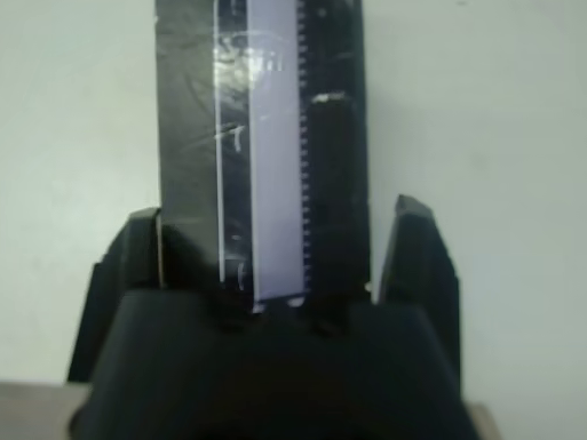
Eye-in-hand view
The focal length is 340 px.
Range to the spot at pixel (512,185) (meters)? It's 0.14 meters away.
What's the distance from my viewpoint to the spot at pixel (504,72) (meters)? That's 0.16 meters.
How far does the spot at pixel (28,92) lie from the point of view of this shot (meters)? Looks like 0.15 meters.
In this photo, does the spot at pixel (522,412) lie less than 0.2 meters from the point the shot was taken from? Yes.
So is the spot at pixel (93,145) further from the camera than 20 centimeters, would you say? No.
